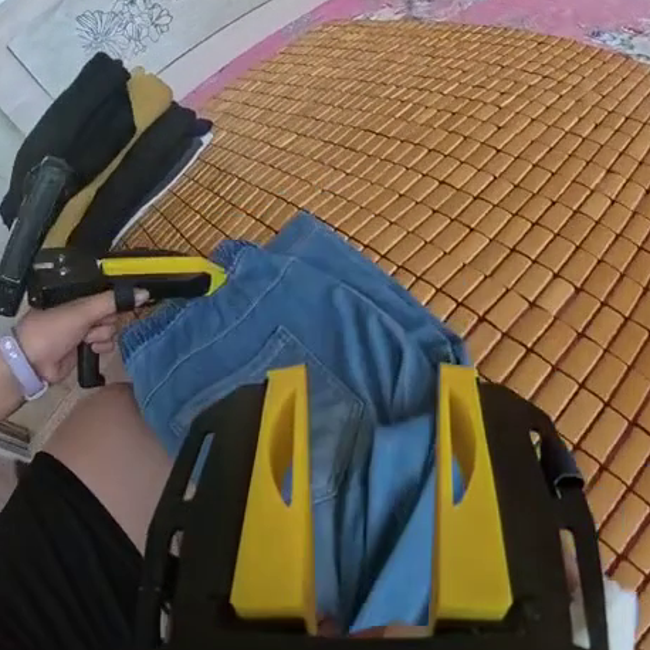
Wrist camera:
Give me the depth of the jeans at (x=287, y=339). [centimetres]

I'd estimate 31.2 cm.

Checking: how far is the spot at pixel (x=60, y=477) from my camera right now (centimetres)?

About 30.8 cm from the camera.

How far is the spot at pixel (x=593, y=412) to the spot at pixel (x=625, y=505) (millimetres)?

It's about 58 mm.

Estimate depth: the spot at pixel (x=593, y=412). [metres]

I'd say 0.194 m.

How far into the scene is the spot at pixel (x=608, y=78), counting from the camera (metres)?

It's roughly 0.368 m from the lens.

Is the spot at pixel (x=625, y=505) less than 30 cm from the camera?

yes

